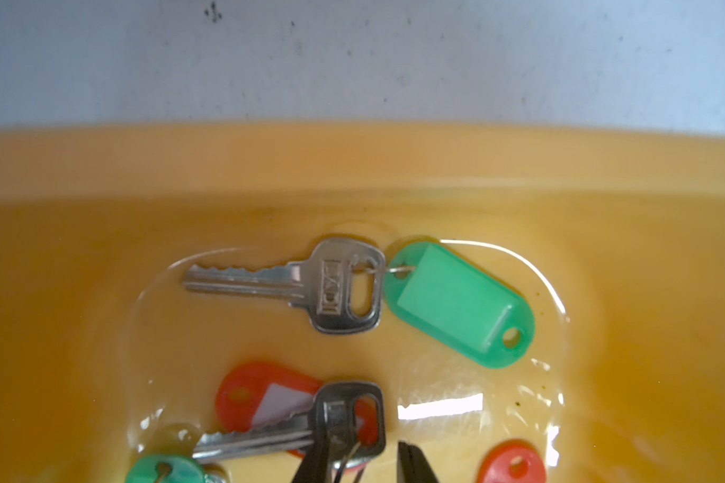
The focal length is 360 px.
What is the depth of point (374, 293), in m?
0.100
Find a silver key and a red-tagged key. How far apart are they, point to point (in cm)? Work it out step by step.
Silver key: at (312, 282), depth: about 9.7 cm
Red-tagged key: at (513, 474), depth: about 11.5 cm
Offset in the image plane: about 8.6 cm
Depth offset = 11.5 - 9.7 = 1.8 cm
Straight-line distance = sqrt(offset in the image plane^2 + depth offset^2) = sqrt(8.6^2 + 1.8^2) = 8.8 cm
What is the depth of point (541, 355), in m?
0.110
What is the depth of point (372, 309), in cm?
10.0
